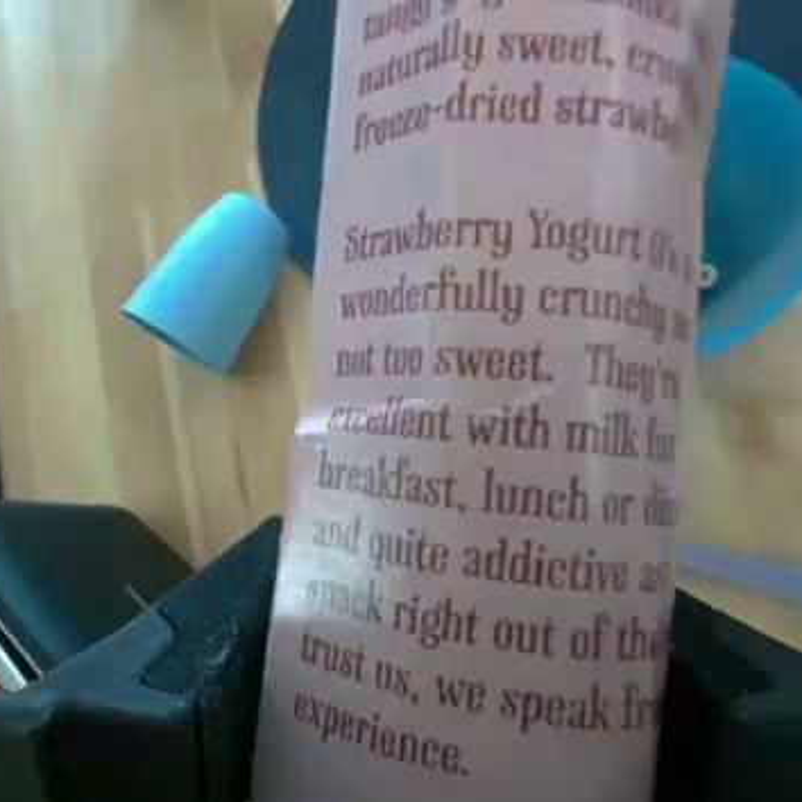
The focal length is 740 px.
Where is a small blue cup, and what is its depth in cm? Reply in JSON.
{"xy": [198, 302], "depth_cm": 43.6}
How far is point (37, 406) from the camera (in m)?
0.548
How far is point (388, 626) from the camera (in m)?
0.070
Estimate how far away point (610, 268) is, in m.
0.070
